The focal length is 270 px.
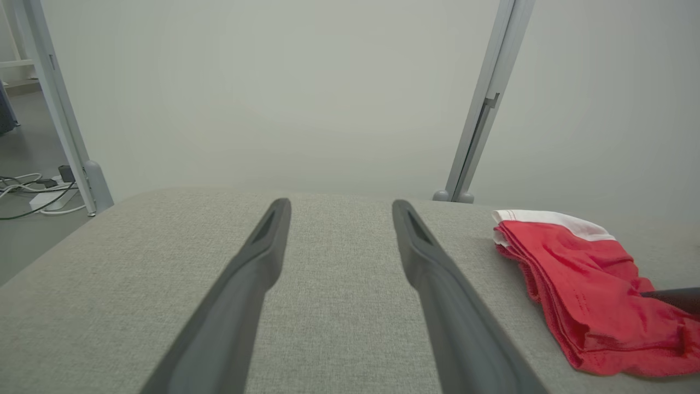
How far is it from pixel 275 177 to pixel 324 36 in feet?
1.181

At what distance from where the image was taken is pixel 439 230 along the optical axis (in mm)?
345

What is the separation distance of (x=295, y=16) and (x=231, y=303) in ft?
2.024

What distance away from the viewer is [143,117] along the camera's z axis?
645mm

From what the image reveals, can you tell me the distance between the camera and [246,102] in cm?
62.4

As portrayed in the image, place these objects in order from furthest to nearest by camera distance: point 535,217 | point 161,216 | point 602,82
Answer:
point 602,82 → point 161,216 → point 535,217

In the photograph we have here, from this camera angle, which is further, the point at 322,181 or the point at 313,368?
the point at 322,181

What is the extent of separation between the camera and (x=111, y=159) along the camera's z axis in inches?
27.63

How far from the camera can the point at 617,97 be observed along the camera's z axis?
1.947 feet

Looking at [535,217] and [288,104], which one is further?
[288,104]

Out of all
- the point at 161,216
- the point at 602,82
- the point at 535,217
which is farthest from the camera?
the point at 602,82

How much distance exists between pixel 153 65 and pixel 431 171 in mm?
706

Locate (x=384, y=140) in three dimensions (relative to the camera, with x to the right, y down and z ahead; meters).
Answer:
(0.088, -0.123, 0.663)

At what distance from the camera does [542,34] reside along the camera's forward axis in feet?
1.778

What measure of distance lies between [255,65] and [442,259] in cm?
63.3

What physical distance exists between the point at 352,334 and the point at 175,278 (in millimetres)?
174

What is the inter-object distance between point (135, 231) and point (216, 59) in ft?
1.423

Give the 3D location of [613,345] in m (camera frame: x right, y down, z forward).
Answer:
(0.203, 0.119, 0.193)

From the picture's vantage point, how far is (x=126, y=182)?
0.736 m

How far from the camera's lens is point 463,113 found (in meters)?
0.627

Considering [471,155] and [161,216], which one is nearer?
[161,216]

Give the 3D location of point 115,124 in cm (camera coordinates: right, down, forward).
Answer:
(-58.9, -16.8, 65.4)

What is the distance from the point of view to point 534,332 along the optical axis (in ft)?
0.727
